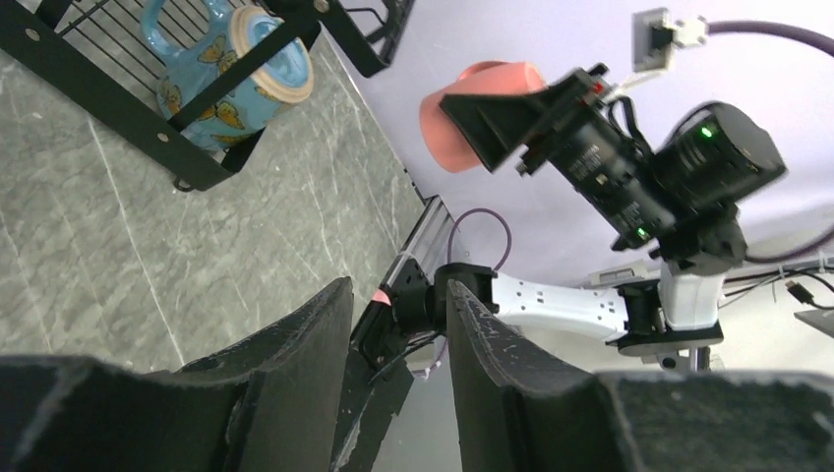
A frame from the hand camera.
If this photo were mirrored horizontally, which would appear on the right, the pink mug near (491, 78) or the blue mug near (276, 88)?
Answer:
the blue mug
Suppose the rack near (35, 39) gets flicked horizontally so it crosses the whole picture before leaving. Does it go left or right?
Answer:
right
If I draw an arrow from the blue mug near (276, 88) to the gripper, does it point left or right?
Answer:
right
